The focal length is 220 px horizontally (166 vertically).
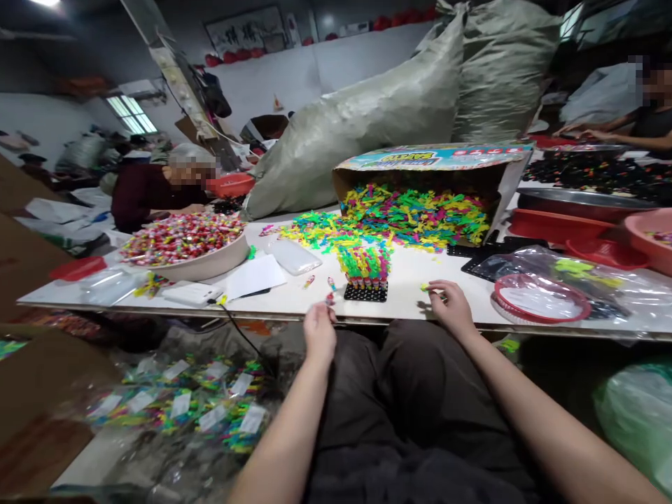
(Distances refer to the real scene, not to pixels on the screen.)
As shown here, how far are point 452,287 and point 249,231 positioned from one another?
2.755 ft

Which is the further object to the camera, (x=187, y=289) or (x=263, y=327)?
(x=263, y=327)

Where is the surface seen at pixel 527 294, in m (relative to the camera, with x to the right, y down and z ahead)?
(0.382, 0.112, 0.423)

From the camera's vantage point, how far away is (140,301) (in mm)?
631

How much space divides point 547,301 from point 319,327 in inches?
16.97

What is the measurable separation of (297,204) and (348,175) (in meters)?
0.33

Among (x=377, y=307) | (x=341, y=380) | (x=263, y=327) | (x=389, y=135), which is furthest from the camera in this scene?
(x=263, y=327)

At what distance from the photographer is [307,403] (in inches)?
11.97

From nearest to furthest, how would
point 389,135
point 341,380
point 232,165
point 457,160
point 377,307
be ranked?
point 341,380 < point 377,307 < point 457,160 < point 389,135 < point 232,165

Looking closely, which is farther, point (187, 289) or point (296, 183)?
point (296, 183)

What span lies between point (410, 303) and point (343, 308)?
0.15m

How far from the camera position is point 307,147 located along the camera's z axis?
809mm

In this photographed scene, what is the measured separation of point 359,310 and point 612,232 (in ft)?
2.33

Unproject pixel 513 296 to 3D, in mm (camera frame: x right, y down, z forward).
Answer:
(361, 119, 433)

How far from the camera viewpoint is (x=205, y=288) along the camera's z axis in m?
0.59

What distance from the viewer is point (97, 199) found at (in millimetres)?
2525

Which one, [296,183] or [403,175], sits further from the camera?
[296,183]

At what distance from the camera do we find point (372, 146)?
839 mm

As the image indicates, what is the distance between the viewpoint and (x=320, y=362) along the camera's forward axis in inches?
13.15

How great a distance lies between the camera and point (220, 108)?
1394 mm

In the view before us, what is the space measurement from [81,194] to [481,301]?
11.805ft

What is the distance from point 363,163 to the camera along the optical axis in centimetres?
68.4

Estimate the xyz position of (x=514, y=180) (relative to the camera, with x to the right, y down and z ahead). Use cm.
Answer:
(41.8, -22.1, 50.1)
